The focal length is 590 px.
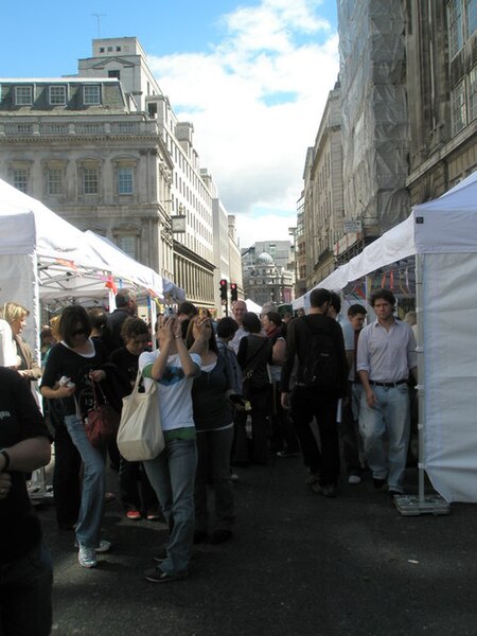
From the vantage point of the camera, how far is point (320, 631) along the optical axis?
3189mm

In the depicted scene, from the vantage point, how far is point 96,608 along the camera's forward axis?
11.6 feet

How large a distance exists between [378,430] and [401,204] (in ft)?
75.2

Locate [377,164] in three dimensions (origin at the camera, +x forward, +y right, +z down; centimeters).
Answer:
(2680, 633, -695)

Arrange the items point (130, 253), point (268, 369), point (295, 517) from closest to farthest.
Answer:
point (295, 517)
point (268, 369)
point (130, 253)

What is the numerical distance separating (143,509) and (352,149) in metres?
30.1

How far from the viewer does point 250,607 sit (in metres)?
3.47

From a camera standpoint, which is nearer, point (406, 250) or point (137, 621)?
point (137, 621)

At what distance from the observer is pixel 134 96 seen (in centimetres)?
7062

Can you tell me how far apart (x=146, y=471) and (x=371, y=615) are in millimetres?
1630

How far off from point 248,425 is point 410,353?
424 cm

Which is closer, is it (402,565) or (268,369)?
(402,565)

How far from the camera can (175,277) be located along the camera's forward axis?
7162cm

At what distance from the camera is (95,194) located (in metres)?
60.3

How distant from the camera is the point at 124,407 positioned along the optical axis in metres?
3.91

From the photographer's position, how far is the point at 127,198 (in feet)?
196

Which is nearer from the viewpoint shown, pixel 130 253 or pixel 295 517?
pixel 295 517

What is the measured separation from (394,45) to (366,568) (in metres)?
27.1

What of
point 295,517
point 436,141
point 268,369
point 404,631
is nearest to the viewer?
point 404,631

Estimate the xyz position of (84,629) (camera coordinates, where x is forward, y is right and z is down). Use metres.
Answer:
(3.29, -0.86, 1.74)

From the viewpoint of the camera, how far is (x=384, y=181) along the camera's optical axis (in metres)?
26.8

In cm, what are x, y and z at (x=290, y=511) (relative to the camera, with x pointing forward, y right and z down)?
(530, 47, 174)

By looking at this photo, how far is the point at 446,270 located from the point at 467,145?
14.6 m
